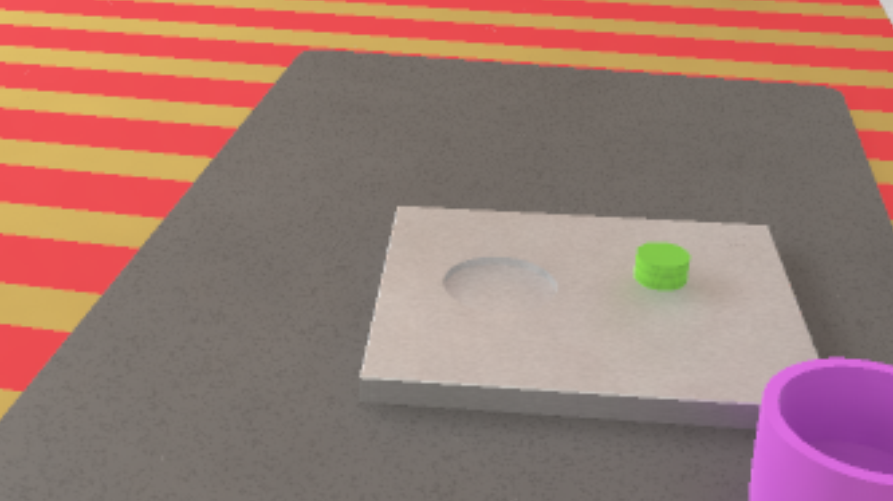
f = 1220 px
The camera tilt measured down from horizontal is 28 degrees.
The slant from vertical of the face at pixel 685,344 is 90 degrees.
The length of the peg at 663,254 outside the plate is 0.009 meters.
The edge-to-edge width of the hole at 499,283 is 0.038 meters.
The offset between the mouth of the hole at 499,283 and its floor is 0.003 meters.
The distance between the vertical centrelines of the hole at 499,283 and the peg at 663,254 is 0.055 meters.
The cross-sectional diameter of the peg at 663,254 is 0.018 meters.
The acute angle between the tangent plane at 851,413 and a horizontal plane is 89 degrees.
